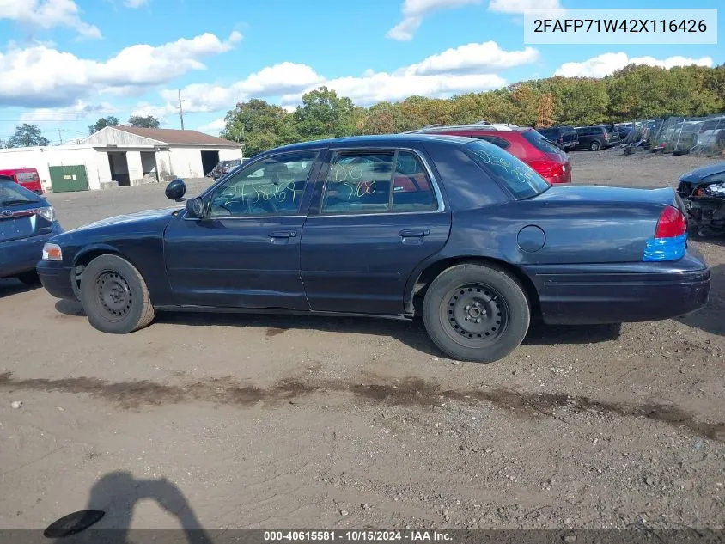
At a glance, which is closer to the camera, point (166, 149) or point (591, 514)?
point (591, 514)

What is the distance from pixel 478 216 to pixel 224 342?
96.7 inches

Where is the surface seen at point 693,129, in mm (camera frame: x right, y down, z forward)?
(15094, -6501, 27855)

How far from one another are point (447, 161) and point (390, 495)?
8.30 feet

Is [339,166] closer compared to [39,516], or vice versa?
[39,516]

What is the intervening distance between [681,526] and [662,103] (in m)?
68.8

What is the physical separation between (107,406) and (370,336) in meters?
2.13

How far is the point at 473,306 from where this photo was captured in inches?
175

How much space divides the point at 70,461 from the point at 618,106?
227ft

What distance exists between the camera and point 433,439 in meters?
3.46

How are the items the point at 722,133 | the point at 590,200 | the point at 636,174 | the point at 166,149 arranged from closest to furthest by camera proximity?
the point at 590,200 → the point at 636,174 → the point at 722,133 → the point at 166,149

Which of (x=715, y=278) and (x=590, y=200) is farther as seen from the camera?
(x=715, y=278)

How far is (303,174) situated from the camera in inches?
195

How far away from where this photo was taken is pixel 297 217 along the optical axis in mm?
4812

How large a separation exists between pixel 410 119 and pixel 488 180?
1856 inches

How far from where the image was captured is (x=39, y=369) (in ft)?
16.3

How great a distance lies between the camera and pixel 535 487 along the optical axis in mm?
2950

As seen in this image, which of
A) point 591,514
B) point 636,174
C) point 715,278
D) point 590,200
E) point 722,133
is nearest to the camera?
point 591,514

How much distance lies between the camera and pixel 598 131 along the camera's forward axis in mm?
39949

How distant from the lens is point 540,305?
4278mm

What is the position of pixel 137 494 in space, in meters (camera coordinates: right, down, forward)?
(-1.14, 1.13, 3.10)

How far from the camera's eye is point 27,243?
7380 mm

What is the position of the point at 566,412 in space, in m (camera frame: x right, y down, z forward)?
(1.23, 0.85, 3.69)
